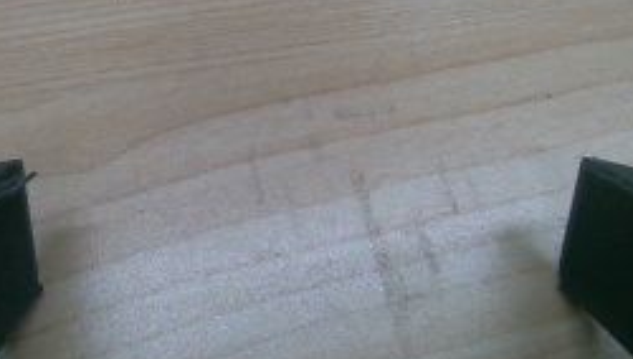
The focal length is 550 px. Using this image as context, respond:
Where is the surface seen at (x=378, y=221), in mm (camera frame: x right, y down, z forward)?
(11, 8, 107)

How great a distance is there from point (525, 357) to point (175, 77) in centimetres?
8.4

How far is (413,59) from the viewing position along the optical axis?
122 millimetres

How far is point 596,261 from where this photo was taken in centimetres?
8.8

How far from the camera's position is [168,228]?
10.1 centimetres

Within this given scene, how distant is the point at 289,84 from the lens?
11.6 cm

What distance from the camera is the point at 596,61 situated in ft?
0.419

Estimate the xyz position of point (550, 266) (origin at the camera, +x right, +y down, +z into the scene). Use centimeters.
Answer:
(4.2, 1.6, 10.7)

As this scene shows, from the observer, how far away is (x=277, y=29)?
0.122 meters

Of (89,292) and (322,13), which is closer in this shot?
(89,292)

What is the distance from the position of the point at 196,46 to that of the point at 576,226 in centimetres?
8.0

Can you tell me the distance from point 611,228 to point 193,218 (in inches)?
2.63

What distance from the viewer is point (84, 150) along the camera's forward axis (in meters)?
0.105

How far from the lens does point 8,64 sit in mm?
110

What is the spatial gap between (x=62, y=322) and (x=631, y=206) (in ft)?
0.294

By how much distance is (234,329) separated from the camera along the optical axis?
9.5cm

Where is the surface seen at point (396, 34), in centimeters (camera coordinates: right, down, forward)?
(1.7, -3.3, 12.5)

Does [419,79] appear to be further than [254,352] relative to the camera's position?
Yes

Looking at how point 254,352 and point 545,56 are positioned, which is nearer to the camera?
point 254,352

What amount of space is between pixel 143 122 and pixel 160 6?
1.20 inches

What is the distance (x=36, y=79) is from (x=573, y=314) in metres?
0.114
